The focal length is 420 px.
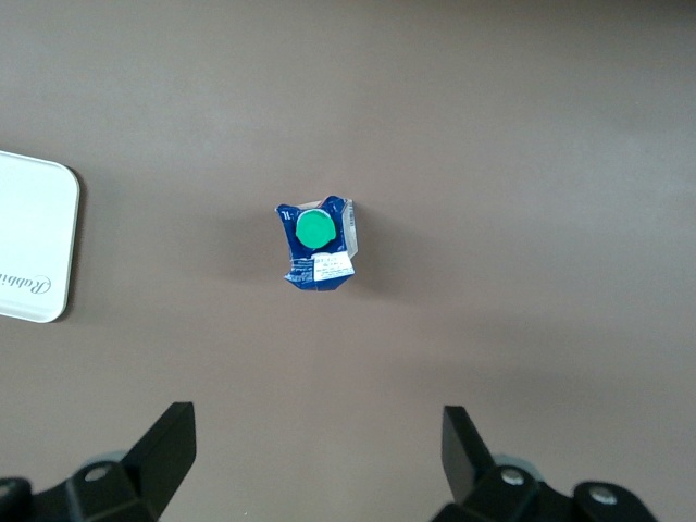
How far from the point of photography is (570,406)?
57.9 cm

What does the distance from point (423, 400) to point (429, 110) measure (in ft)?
1.274

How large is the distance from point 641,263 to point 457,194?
26.1 centimetres

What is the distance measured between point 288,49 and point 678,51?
0.479 metres

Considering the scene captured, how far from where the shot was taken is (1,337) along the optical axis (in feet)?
1.928

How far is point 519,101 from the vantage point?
20.69 inches

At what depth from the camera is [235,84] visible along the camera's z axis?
0.531m

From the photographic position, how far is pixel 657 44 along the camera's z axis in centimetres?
51.2

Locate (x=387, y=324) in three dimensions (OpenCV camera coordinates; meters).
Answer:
(0.050, 0.084, 0.571)

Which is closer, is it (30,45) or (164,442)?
(164,442)

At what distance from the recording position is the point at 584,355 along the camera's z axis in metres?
0.569

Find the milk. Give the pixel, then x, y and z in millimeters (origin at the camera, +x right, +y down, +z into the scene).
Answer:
[318,245], at (-28, -15, 357)

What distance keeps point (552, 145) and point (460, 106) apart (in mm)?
128

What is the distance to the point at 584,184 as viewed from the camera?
21.18 inches

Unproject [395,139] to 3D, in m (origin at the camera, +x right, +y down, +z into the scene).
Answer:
(0.057, -0.157, 0.536)

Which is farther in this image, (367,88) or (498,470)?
(367,88)

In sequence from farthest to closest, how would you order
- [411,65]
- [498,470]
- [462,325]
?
[462,325], [411,65], [498,470]

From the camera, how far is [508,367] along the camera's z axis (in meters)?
0.574
